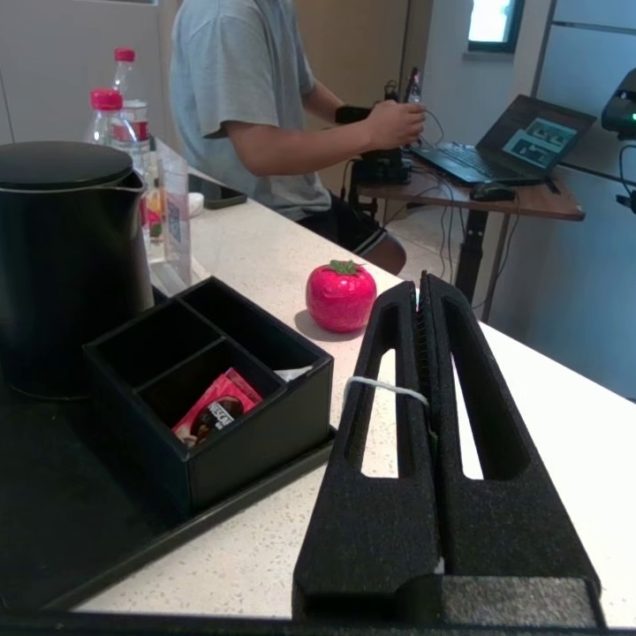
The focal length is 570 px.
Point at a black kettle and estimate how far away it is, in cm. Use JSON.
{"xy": [56, 256], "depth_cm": 42.2}
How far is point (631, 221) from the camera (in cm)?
150.1
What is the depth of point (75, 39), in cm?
186.7
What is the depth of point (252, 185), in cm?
125.3
